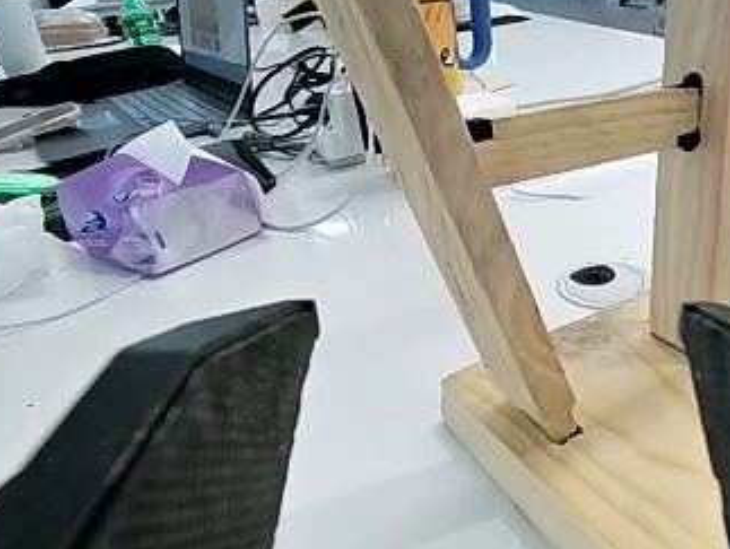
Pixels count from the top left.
Q1. Taking pixel (157, 410) as the closer one, how much farther is pixel (606, 358)? In centimeters, please.
A1. Roughly 23.4 centimeters.

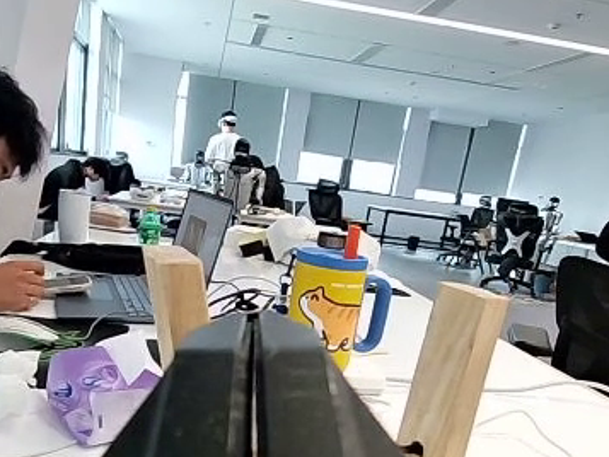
Q2. Taking pixel (130, 391) as the closer one, how much farther is pixel (104, 306)? In centimeters, please.
A2. Roughly 41.8 centimeters.

